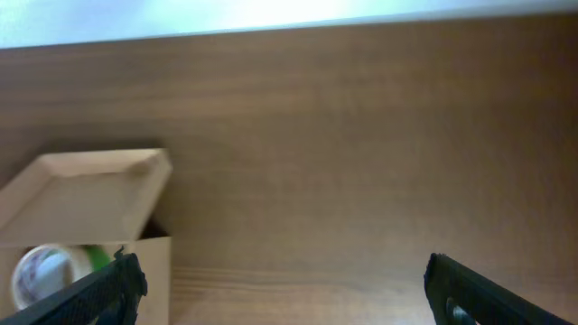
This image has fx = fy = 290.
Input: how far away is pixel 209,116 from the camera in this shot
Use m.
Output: 0.475
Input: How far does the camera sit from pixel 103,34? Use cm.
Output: 49.9
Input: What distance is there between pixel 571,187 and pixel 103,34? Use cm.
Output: 76.7
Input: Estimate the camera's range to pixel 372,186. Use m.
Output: 0.435
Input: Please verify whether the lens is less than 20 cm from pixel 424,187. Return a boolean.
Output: False
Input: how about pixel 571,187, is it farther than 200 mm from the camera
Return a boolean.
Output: True
